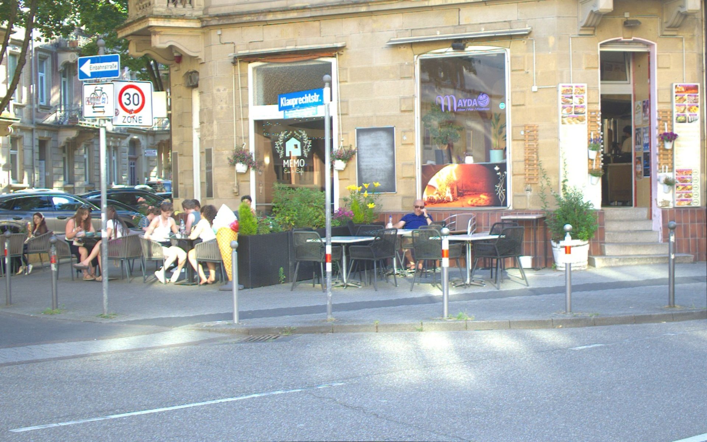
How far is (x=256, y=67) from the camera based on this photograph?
2414 centimetres

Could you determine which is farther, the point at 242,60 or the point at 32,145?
the point at 32,145

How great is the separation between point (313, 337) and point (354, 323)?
2.22 ft

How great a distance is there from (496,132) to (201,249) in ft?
30.5

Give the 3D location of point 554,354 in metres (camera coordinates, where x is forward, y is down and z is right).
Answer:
(12.11, 1.32, 1.95)

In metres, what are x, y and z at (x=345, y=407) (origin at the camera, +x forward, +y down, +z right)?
(9.28, 1.39, -0.04)

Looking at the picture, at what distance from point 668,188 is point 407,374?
11.8 meters

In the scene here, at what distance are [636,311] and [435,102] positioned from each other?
980 centimetres

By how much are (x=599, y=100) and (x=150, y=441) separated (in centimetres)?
1471

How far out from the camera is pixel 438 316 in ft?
49.8

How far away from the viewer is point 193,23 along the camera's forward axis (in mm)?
24392

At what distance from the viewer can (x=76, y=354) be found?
13.2 metres

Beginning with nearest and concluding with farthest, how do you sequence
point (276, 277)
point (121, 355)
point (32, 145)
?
point (121, 355) → point (276, 277) → point (32, 145)

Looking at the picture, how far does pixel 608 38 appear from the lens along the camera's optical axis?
70.0ft

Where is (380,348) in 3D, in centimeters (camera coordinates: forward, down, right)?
(1297, 134, 31)

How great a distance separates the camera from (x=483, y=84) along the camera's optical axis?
86.1 feet

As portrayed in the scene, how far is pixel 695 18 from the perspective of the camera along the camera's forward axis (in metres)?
21.1

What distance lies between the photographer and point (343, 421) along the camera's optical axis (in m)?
8.53

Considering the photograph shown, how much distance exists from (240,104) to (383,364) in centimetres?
1345

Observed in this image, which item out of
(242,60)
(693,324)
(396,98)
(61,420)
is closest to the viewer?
(61,420)

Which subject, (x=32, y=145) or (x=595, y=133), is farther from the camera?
(x=32, y=145)

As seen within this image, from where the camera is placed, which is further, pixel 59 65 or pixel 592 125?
pixel 59 65

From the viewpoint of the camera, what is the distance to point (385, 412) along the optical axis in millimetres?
8957
